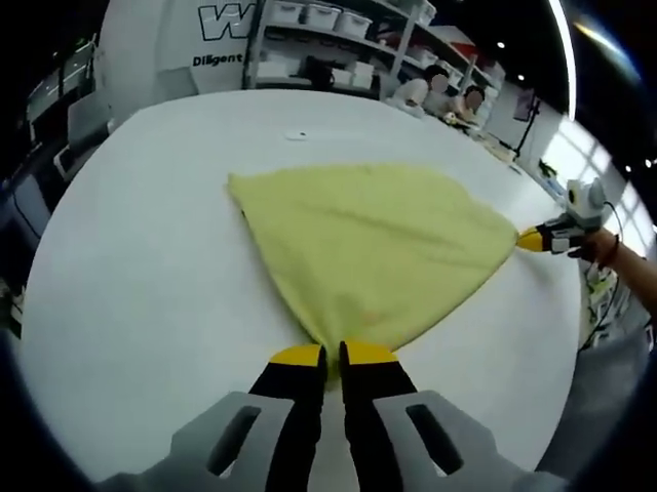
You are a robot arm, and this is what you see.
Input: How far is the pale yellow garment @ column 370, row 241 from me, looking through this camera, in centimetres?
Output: 18.9
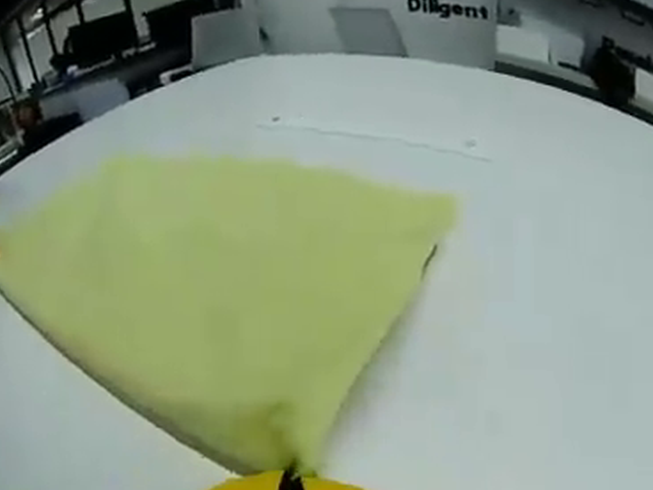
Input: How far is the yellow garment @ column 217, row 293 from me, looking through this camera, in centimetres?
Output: 17.7
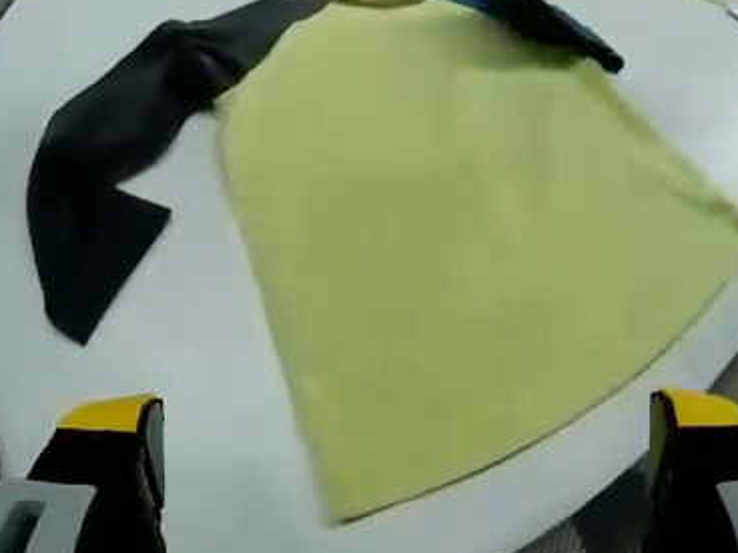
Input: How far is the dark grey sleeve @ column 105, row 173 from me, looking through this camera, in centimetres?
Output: 22.1
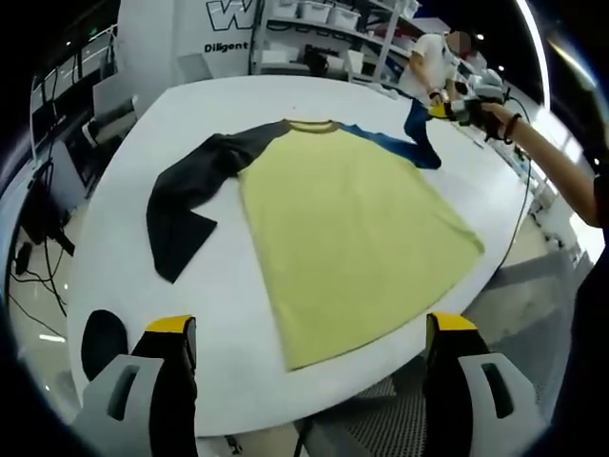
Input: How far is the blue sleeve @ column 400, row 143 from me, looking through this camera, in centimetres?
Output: 45.9
